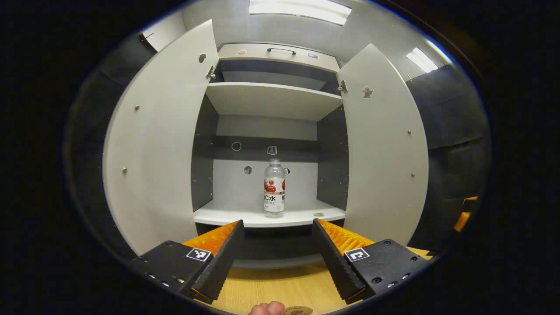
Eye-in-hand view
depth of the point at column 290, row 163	0.600 m
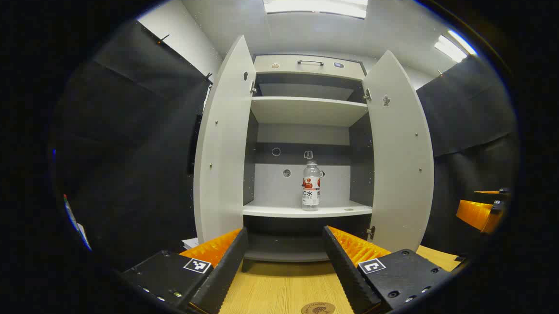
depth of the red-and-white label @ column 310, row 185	0.484 m
